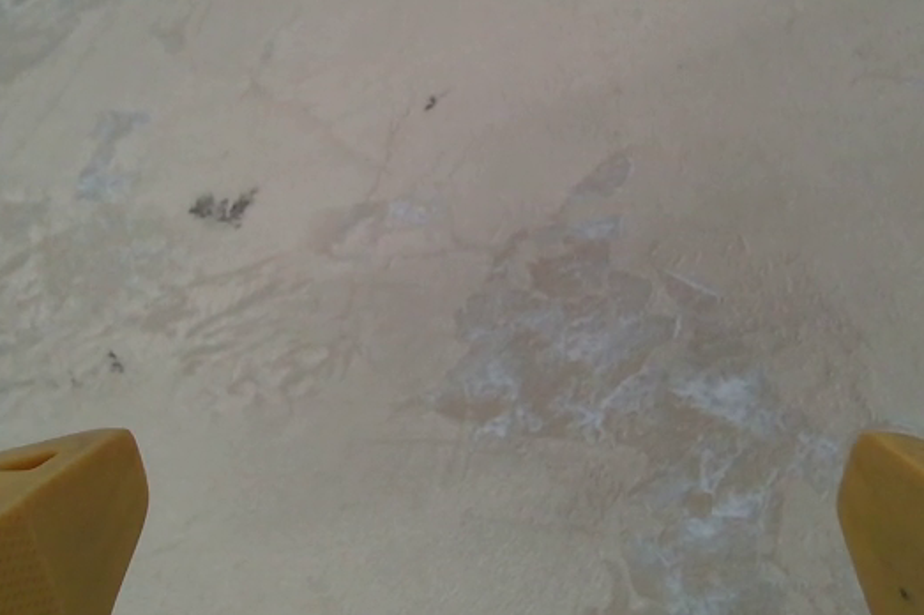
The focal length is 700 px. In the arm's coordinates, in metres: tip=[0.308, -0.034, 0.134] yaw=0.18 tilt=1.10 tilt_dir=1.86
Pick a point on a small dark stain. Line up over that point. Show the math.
Small dark stain: at (212, 209)
Spot straight below the gripper: (587, 587)
Gap right in the picture ~ -0.149 m
Gap up in the picture ~ 0.147 m
Picture right, in the arm's axes = (cos(yaw), sin(yaw)) = (cos(0.18), sin(0.18)) = (0.984, 0.179)
Picture up, in the arm's axes = (-sin(yaw), cos(yaw)) = (-0.179, 0.984)
Move = gap right * picture right + gap up * picture up = -0.149 * (0.984, 0.179) + 0.147 * (-0.179, 0.984) = (-0.173, 0.118) m
New position = tip + move = (0.308, -0.034) + (-0.173, 0.118) = (0.135, 0.084) m
Distance to move = sqrt((-0.173)**2 + 0.118**2) = 0.209 m
Lined up before moving (within 0.02 m)? 0.209 >= 0.02, so no
